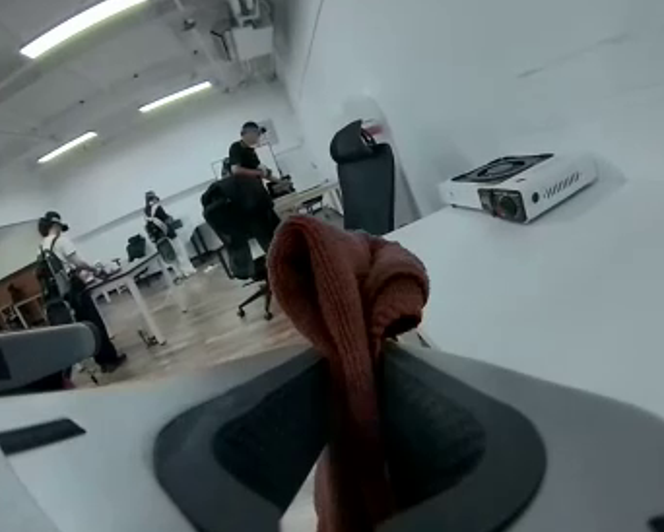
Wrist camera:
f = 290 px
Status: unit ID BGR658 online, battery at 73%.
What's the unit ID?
The unit ID is BGR658.
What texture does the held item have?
ribbed fabric
Depth estimate for the rust cloth seen at [344, 313], please.
around 9.5 centimetres
Can you tell me which is farther away, the point at [226, 204] or the point at [395, 397]?
the point at [226, 204]
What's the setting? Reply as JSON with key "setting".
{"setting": "large indoor workspace with tables and office chairs"}
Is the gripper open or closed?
closed on an item
